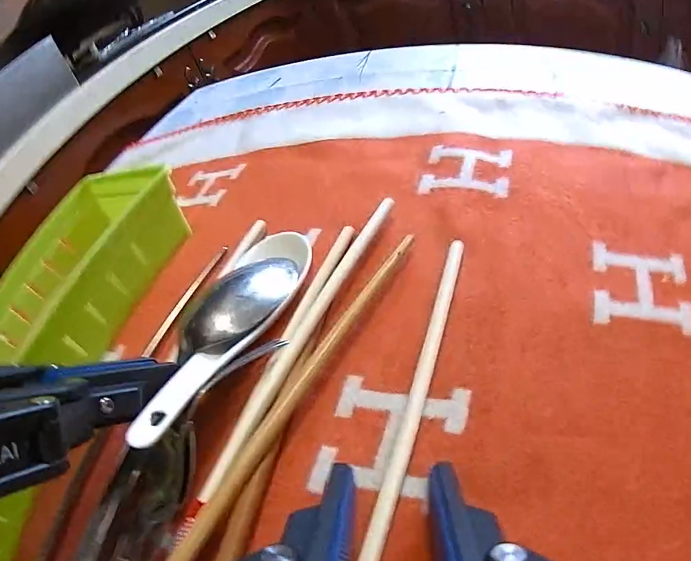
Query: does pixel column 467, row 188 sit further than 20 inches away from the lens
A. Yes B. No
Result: B. No
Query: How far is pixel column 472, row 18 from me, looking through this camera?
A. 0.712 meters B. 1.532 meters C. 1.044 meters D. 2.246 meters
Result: A. 0.712 meters
